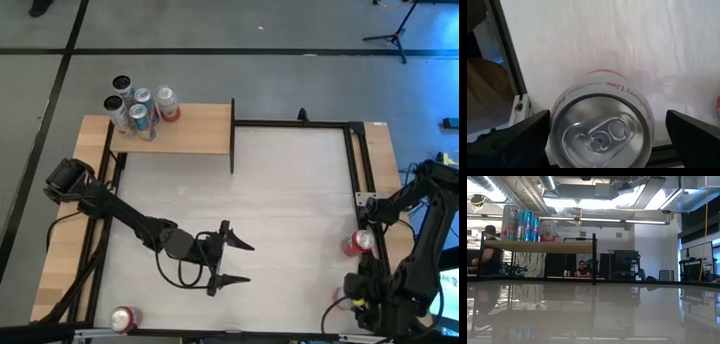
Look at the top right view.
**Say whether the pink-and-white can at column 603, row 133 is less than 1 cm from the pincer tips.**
Nope.

